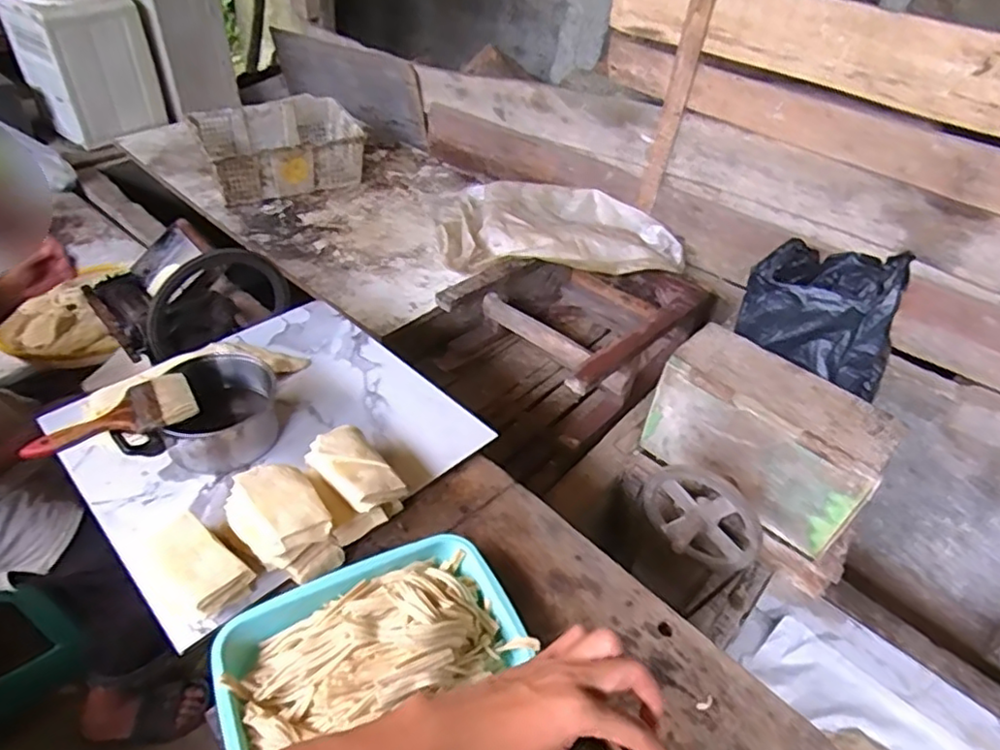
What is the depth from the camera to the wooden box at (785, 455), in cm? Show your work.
Edge pixels: (665, 363), (872, 496)
Real size across the line of sight: about 41.4 cm
Apparent size = sqrt((872 - 665)^2 + (496 - 363)^2) = 246 px
Focal length: about 640 px
Depth = focal length * real size / apparent size = 640 * 41.4 / 246 = 107.7 cm
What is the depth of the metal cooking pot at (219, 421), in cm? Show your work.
Edge pixels: (110, 434), (279, 434)
Real size across the line of sight: about 24.3 cm
Apparent size = 279 - 110 = 169 px
Depth = focal length * real size / apparent size = 640 * 24.3 / 169 = 92.0 cm
